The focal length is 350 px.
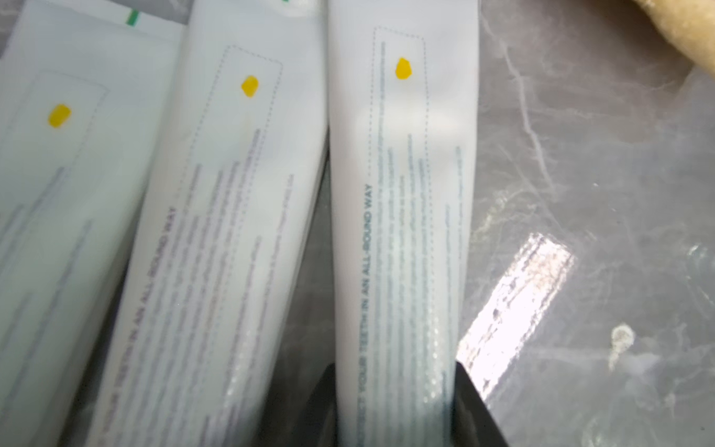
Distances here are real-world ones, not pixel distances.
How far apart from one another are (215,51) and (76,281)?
0.237ft

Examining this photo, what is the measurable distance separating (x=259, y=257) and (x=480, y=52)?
0.312 ft

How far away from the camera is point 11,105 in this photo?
0.110 m

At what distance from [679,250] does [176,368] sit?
16.0 cm

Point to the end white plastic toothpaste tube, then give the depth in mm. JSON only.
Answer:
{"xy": [403, 200], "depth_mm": 99}

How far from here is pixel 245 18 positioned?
115 mm

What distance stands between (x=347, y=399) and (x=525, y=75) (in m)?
0.110

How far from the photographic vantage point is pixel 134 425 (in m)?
0.099

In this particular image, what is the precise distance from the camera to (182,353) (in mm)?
102

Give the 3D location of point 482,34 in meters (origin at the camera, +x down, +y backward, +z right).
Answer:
(-0.063, -0.114, 0.044)

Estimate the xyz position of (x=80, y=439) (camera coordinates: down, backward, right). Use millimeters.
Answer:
(49, -102, -67)

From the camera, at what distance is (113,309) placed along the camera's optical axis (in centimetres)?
11.2

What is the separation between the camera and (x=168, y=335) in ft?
0.336

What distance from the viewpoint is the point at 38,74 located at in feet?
0.362

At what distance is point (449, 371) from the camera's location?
3.60 inches
